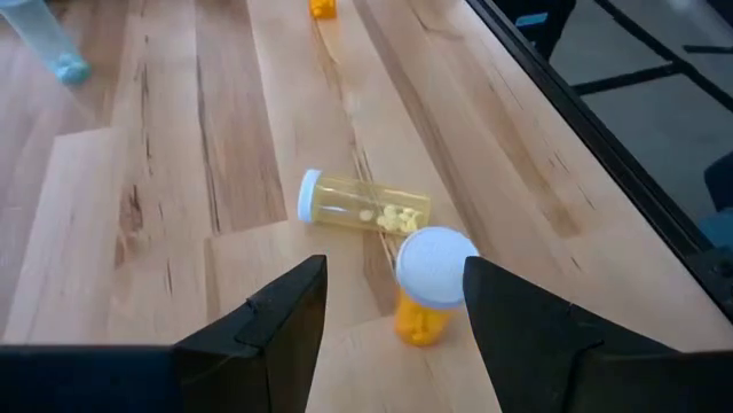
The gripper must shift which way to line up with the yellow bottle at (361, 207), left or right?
left
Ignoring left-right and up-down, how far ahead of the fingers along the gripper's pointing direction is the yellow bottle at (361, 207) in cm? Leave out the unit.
8.8
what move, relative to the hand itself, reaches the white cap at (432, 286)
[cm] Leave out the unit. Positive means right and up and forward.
0.9, -0.5, 0.1
